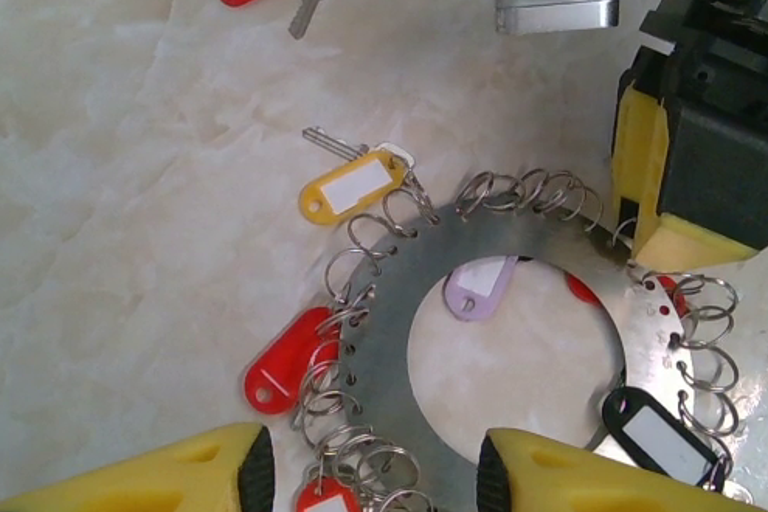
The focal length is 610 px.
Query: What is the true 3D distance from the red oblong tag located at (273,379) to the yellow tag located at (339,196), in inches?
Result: Somewhere around 3.3 inches.
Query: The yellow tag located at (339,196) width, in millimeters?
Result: Around 22 millimeters across.
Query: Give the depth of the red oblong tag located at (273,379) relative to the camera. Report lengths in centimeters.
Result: Looks like 23.6 centimeters.
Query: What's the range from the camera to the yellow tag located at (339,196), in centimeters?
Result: Close to 27.0 centimeters.
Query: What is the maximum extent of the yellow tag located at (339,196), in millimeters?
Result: My estimate is 50 millimeters.
